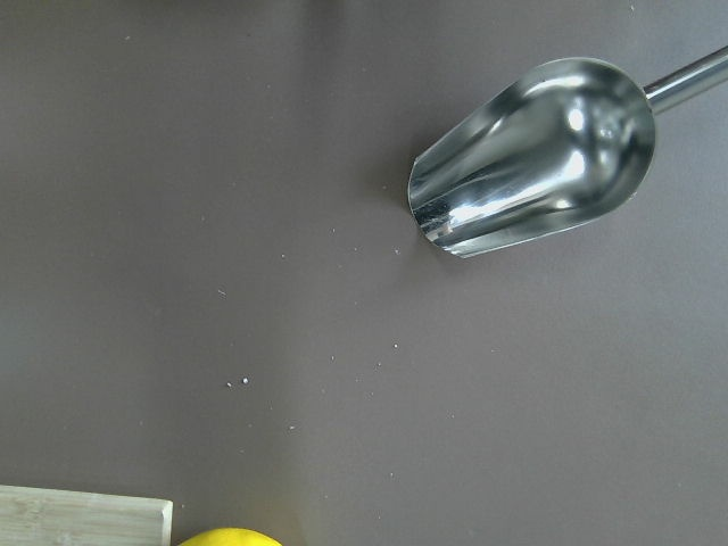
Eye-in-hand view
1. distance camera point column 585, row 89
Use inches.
The depth is 12.3 in.
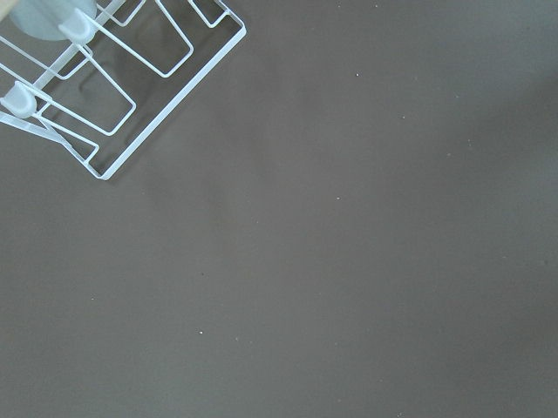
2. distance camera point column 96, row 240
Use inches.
The depth is 17.2 in.
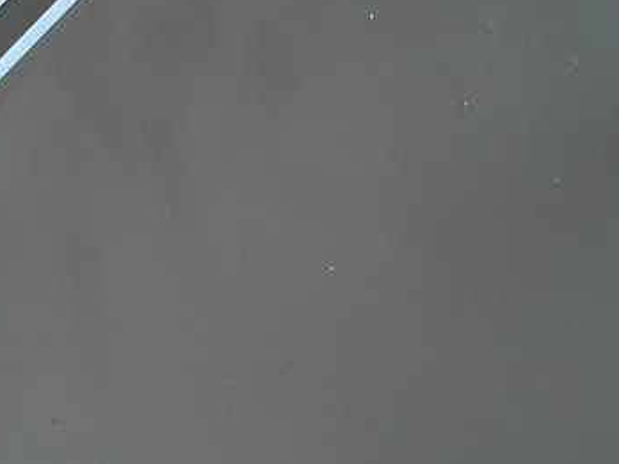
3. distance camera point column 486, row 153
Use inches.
The depth is 17.1 in.
